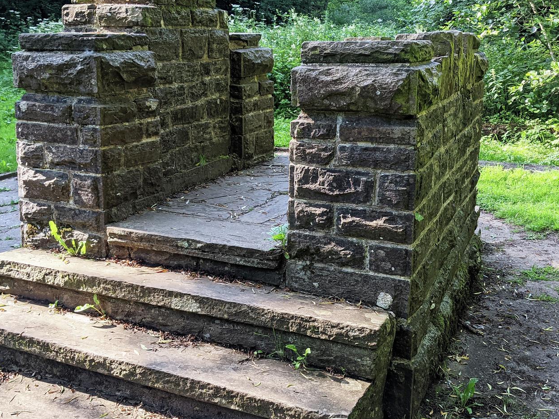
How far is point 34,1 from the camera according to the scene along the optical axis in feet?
68.4

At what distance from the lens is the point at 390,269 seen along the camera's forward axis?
9.72 ft

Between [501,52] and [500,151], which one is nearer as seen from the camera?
[500,151]

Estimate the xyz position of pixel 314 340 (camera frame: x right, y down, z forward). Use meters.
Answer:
(0.16, 0.60, 2.91)

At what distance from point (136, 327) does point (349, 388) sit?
4.00ft

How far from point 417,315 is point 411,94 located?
3.64ft

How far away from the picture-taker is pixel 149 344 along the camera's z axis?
10.3 feet

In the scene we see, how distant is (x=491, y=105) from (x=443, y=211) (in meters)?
8.29

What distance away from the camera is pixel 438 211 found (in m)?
3.52

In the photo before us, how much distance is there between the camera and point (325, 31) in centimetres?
1407

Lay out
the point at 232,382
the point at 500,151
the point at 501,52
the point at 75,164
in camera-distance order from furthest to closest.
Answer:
the point at 501,52 > the point at 500,151 > the point at 75,164 > the point at 232,382

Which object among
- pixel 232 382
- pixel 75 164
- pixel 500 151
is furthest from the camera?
pixel 500 151

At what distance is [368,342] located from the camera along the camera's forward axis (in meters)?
2.77

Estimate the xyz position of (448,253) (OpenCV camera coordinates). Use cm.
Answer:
(108, 28, 408)

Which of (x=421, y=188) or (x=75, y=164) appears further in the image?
(x=75, y=164)

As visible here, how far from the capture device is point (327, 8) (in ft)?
99.0

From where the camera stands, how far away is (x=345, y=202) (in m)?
2.99

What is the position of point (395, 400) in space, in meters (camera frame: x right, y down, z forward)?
(0.57, 0.93, 3.11)

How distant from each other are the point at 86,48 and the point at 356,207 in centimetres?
175

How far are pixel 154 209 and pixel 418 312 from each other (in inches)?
71.7

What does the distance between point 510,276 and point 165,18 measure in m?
3.37

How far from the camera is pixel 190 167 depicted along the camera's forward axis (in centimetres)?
481

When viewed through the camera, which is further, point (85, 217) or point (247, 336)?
point (85, 217)
